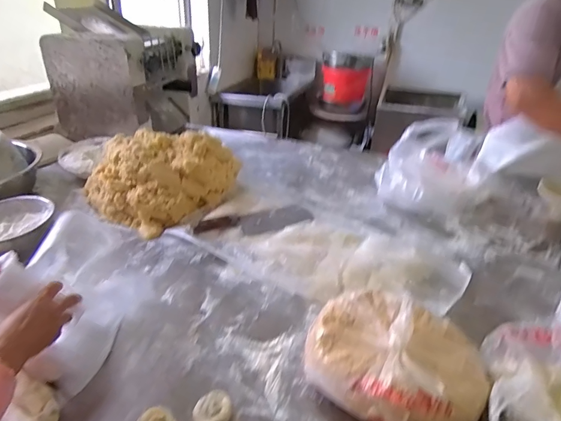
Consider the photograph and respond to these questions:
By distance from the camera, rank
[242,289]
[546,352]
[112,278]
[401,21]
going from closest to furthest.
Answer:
[546,352] → [112,278] → [242,289] → [401,21]

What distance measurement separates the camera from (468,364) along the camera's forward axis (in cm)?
54.7

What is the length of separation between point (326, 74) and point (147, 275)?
2055 mm

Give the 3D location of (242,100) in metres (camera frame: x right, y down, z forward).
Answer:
(-0.254, -0.719, 2.441)

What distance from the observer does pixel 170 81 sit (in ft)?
4.47

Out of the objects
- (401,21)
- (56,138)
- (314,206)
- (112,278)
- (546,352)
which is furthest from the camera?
(401,21)

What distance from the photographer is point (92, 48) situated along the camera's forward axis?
43.35 inches

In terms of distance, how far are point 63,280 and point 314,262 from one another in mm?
473

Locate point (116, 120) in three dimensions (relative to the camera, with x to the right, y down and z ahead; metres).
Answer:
(-0.561, -0.308, 1.236)

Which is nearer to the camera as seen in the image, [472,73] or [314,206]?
[314,206]

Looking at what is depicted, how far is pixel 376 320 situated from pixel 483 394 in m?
0.15

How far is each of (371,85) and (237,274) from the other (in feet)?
7.01

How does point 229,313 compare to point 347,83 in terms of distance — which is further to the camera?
point 347,83

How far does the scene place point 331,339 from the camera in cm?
58.0

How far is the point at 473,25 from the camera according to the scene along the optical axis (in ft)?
7.80

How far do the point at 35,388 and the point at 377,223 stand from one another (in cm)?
80.7

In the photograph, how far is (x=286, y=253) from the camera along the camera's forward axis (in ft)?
2.63

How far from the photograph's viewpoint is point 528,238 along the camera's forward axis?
974 millimetres

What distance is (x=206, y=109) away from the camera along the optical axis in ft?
7.62

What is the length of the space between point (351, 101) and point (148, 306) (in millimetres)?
2162

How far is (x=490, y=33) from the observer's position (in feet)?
7.67

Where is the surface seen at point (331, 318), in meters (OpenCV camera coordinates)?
(0.076, 0.168, 0.603)

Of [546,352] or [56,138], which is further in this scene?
[56,138]
